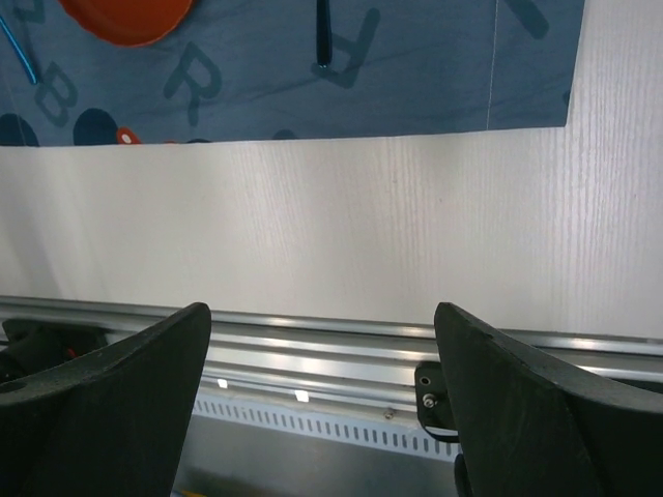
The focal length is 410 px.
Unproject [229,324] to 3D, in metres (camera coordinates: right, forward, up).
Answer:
(-0.113, 0.452, -0.081)

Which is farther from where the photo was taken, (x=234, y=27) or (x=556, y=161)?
(x=234, y=27)

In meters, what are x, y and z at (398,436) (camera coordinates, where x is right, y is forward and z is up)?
(0.070, 0.421, -0.192)

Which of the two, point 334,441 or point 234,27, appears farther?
point 334,441

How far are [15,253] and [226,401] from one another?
349 mm

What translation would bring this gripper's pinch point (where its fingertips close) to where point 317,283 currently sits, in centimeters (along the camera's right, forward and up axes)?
(-1.0, 24.1, -1.0)

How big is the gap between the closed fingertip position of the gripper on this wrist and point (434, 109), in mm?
208

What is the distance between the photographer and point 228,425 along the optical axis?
51.1cm

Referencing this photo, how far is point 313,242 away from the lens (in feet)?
1.229

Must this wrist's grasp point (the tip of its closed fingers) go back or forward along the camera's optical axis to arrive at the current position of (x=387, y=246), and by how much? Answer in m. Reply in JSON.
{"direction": "forward", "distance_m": 0.201}

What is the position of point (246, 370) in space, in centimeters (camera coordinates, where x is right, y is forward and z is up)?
(-9.8, 46.7, -13.6)

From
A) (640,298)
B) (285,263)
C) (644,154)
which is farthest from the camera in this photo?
(285,263)

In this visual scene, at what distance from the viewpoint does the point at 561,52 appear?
25.6 centimetres

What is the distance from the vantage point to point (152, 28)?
1.112 feet

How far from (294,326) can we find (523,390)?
0.350m

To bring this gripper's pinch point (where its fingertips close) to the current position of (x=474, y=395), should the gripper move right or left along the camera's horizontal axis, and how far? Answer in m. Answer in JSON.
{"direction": "right", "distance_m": 0.043}

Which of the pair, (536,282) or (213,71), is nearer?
(536,282)

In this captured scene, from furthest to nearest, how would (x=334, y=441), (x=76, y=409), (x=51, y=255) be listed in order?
(x=51, y=255)
(x=334, y=441)
(x=76, y=409)

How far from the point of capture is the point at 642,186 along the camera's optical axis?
0.887 ft

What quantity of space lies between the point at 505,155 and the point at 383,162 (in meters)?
0.090

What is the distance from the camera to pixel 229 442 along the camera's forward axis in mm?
523

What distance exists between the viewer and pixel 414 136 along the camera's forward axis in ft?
1.011

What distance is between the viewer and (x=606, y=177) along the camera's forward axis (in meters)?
0.276

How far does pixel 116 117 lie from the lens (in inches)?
15.53

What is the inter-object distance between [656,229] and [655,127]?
6.9cm

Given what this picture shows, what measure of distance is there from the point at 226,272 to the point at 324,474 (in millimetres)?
274

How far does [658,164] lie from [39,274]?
0.670 metres
